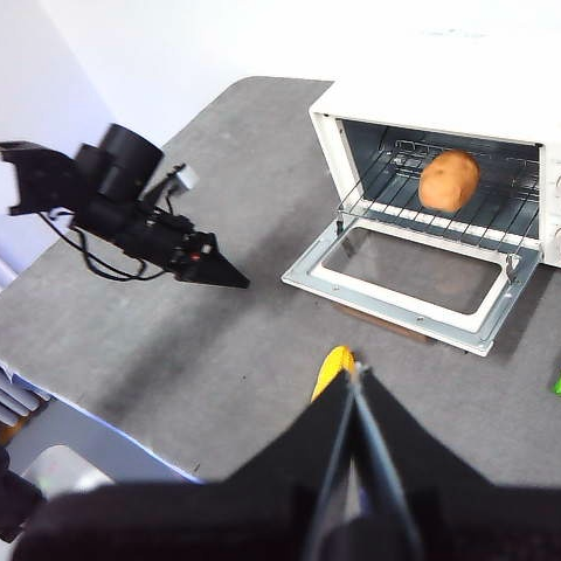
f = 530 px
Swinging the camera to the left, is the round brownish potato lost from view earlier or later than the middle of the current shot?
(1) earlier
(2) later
1
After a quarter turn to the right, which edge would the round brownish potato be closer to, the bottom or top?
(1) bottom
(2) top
1
